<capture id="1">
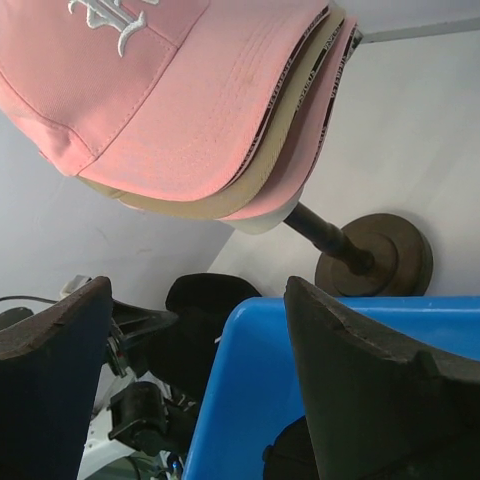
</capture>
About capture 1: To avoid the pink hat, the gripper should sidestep right.
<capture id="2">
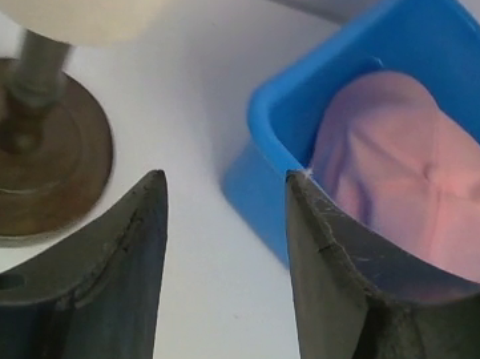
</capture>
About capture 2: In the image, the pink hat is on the right.
